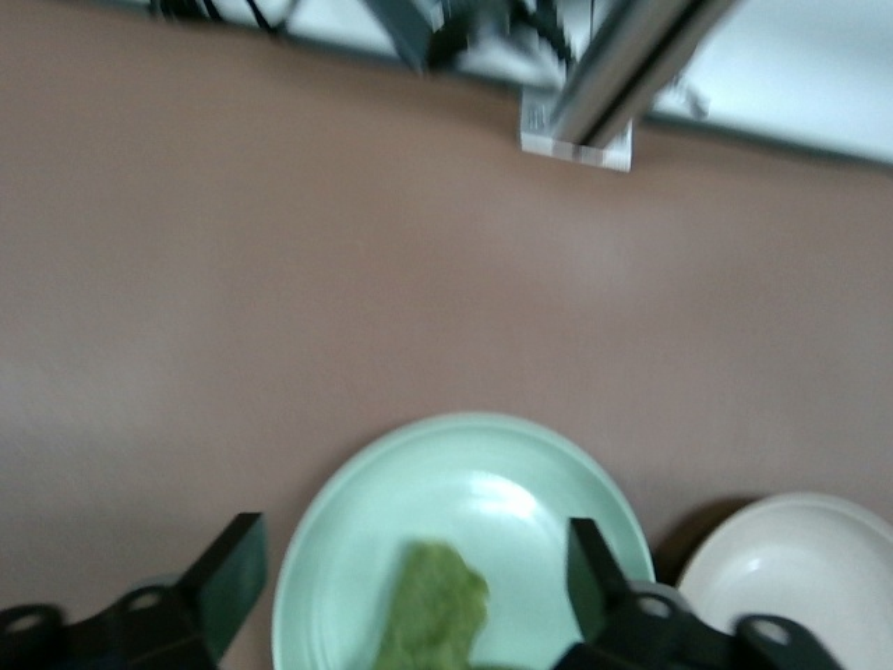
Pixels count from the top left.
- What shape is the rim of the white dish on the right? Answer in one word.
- Round
- need to line the fingers up with the green plate near [475, 469], which way, left or right?
- right
- How far must the arm move sideways so the gripper is aligned with the lettuce near [437, 620] (cm)?
- right: 0.4 cm
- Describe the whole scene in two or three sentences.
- A pale green plate with a leafy green item on it sits on a brownish surface, with a white dish to its right. Two black gripper fingers reach in from the bottom of the view. At the top, past the edge of the surface, there is a metal bar along with some dark cables and a bright white area.
- Say the depth of the green plate near [475, 469]. Measure in cm.
- 28.7 cm
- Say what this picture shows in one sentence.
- A robot gripper's black fingers are over a brownish tabletop, near a light green plate holding something leafy and a white dish.
- How far past the fingertips, in the pointing direction, is the lettuce near [437, 620] (cm)?
- 9.1 cm
